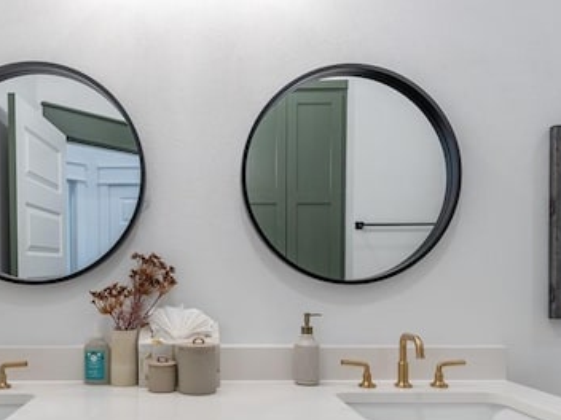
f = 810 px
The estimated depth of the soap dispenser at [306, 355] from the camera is 2.124m.
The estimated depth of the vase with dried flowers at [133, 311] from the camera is 2.165m.
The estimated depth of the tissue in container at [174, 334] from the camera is 2.106m.
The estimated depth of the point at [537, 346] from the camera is 2.213m.
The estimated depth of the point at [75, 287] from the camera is 2.204m.
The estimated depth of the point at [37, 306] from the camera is 2.206m.
